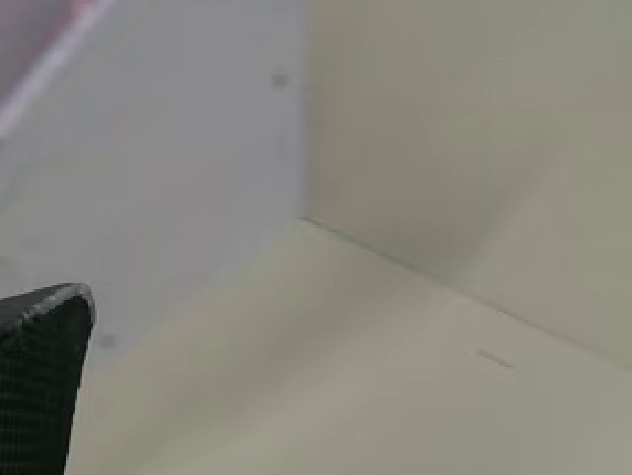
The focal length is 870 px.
Query: How far into the scene is the surface at (330, 372), counting from the camera?
Result: 0.294 m.
Query: What's the camera's distance to the surface at (211, 416)?
Result: 0.279 m.
Query: How much distance separates the camera from the surface at (124, 62)?
Result: 0.241 m.
